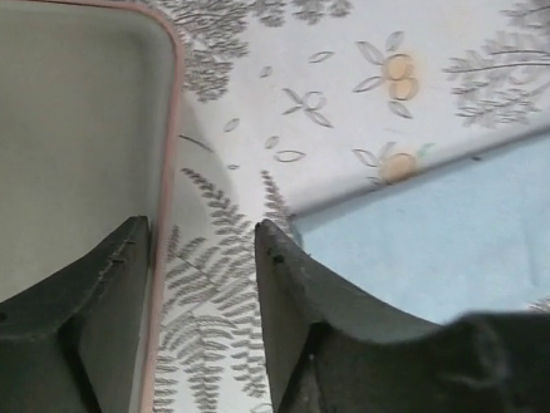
**Question:** Along the gripper's pointing direction, how far is the fingertip plane from the light blue cloth at pixel 501,231?
**Answer:** approximately 0.9 inches

**Question:** Need to know: does aligning with the light blue cloth at pixel 501,231 require a leftward move of the jaws?
**Answer:** no

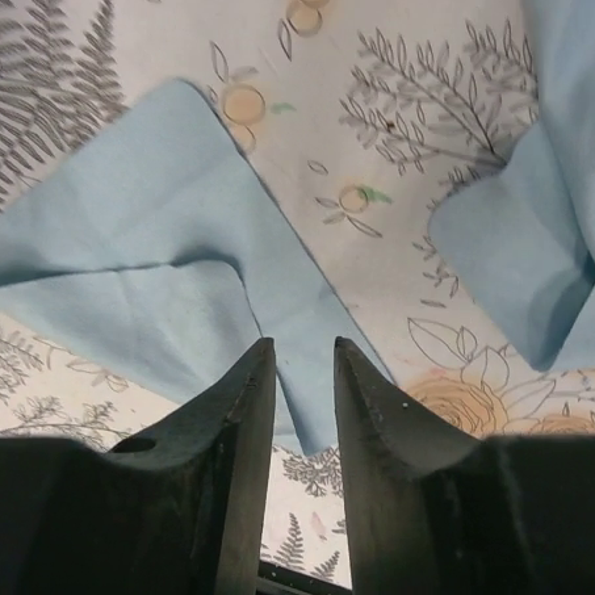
**Question:** Along the gripper's pointing direction, how far is the fingertip plane from the light blue cloth at pixel 151,258?
**Answer:** approximately 1.7 inches

**Question:** Need to know: does aligning with the creased blue cloth at pixel 586,248 require a leftward move of the jaws?
**Answer:** no

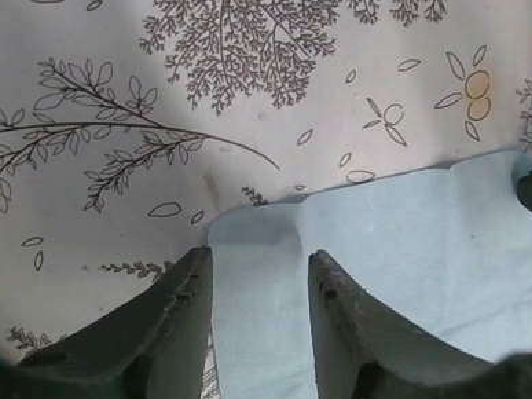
**Question:** Along the gripper's pointing direction, how far is the fingertip plane from the light blue cloth at pixel 441,242?
**Answer:** approximately 1.0 inches

**Question:** Need to know: does aligning with the light blue cloth at pixel 441,242 require a leftward move of the jaws?
**Answer:** no

